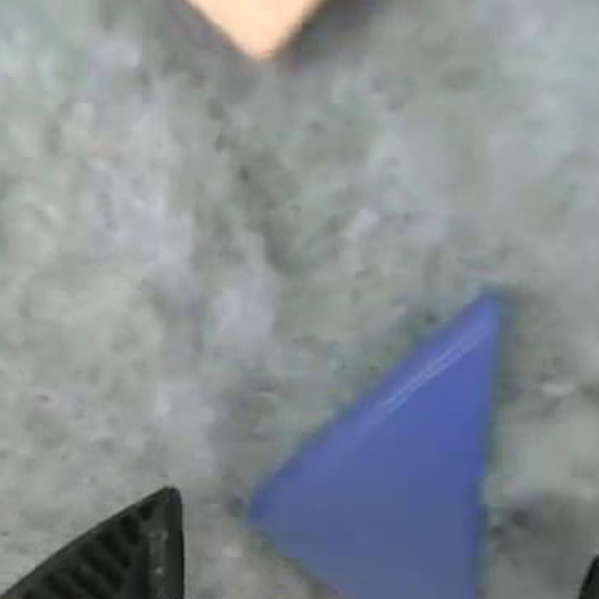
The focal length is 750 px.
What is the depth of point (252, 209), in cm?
11.0
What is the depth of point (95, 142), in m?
0.109
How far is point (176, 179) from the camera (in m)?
0.110
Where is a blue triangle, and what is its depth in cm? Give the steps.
Pixel: (376, 506)
Opposite edges: (277, 473), (480, 492)
Size in the image = √((480 − 277)² + (492 − 473)²) = 204 px
Actual size ≈ 3.2 cm
Distance = focal length × actual size ÷ size in the image = 750 × 3.2 ÷ 204 = 11.8 cm
